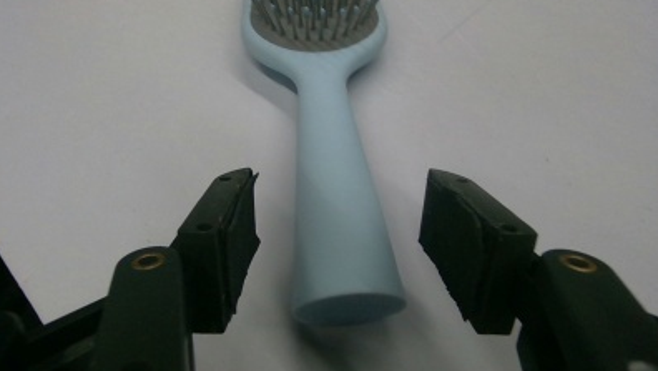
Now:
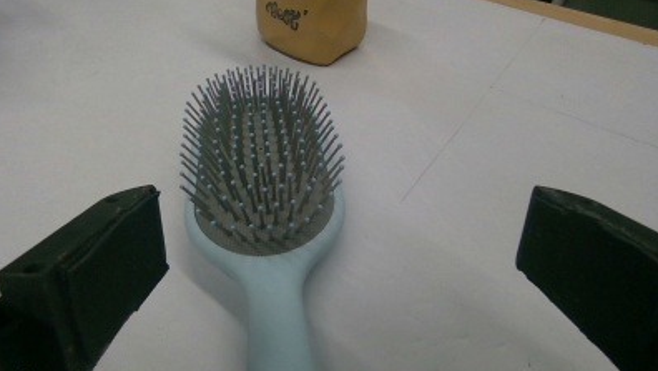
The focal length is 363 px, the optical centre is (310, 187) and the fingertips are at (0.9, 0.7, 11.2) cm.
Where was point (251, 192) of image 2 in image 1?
out of view
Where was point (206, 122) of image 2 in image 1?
out of view
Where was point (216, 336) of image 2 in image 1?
[268, 123]
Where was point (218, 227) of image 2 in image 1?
[273, 28]
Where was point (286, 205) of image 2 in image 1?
[335, 14]
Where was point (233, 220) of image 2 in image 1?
[286, 23]
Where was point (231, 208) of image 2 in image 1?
[285, 13]
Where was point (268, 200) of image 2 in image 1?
[319, 8]
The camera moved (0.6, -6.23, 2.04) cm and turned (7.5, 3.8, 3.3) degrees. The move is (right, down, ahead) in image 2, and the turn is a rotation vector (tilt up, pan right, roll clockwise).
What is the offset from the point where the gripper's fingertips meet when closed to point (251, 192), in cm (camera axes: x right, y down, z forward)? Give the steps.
Match in image 1: out of view, so can't triangulate
Estimated depth ≈ 14.1 cm
Right of the camera = (x - centre x) * depth / focal length = (251 - 310) * 14.1 / 363 = -2.3 cm
Down from the camera = (y - centre y) * depth / focal length = (192 - 187) * 14.1 / 363 = 0.2 cm
From the fingertips = (right, down, depth) - fingertips = (-2.3, 0.2, 14.1) - (0.9, 0.7, 11.2) = (-3.2, -0.5, 2.9) cm
Would closing now pinch that exact spot? no
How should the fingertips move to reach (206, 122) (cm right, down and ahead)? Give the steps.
Match in image 1: out of view, so can't triangulate
Estimated depth ≈ 16.5 cm
Right of the camera = (x - centre x) * depth / focal length = (206 - 310) * 16.5 / 363 = -4.7 cm
Down from the camera = (y - centre y) * depth / focal length = (122 - 187) * 16.5 / 363 = -3.0 cm
From the fingertips = (right, down, depth) - fingertips = (-4.7, -3.0, 16.5) - (0.9, 0.7, 11.2) = (-5.6, -3.7, 5.3) cm
Would closing now pinch that exact spot? no
